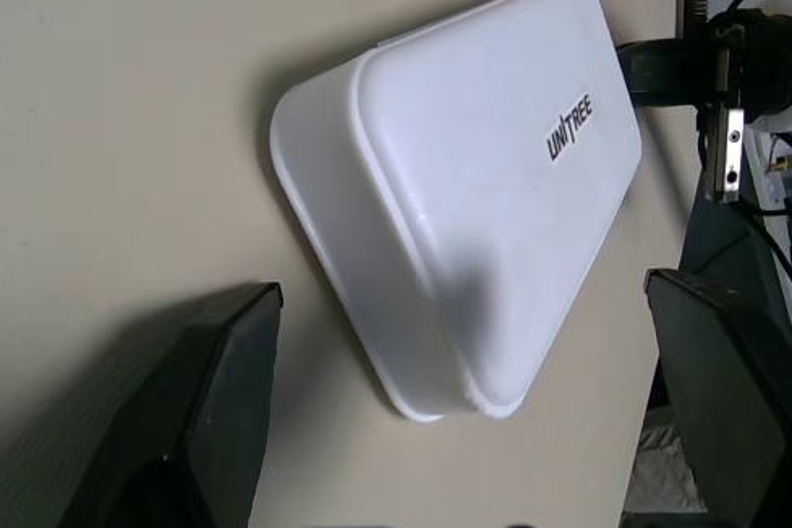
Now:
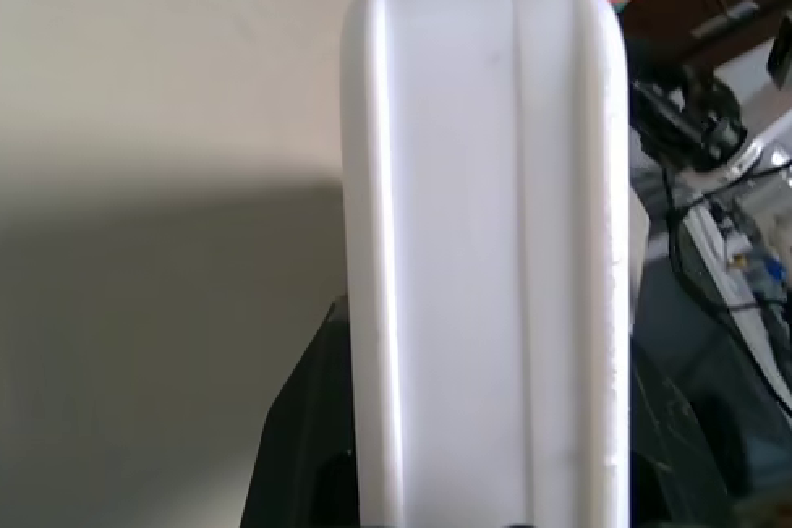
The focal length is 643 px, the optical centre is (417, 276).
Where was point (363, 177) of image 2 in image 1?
moved
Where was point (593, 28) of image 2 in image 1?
moved
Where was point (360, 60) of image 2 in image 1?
moved
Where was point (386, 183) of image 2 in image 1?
moved
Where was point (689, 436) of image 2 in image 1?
on the gripper
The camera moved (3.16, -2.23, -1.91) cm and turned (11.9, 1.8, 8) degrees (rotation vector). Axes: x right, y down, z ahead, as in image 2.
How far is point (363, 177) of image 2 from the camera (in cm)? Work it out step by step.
Match in image 1: it moved, so can't triangulate
Depth by eye ≈ 7.1 cm
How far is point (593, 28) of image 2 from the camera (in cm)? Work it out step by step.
Match in image 1: it moved, so can't triangulate
Depth by eye ≈ 7.0 cm
